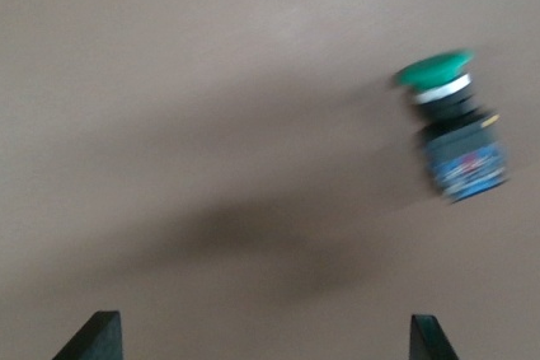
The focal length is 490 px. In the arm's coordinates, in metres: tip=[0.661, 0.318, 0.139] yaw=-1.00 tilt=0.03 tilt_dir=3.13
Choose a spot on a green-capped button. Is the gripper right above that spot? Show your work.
Green-capped button: at (452, 127)
Spot straight below the gripper: (287, 212)
Offset right in the picture ≈ 0.094 m
Offset up in the picture ≈ 0.055 m
Picture right, in the arm's axes = (cos(yaw), sin(yaw)) = (cos(-1.00), sin(-1.00)) = (0.540, -0.841)
Picture up, in the arm's axes = (-sin(yaw), cos(yaw)) = (0.841, 0.540)
Move = offset right × picture right + offset up × picture up = 0.094 × (0.540, -0.841) + 0.055 × (0.841, 0.540) = (0.097, -0.049) m
New position = tip + move = (0.661, 0.318) + (0.097, -0.049) = (0.758, 0.269) m
Length of the move = √(0.097² + (-0.049)²) = 0.109 m
Lined up (within 0.02 m)? 0.109 ≥ 0.02, so no
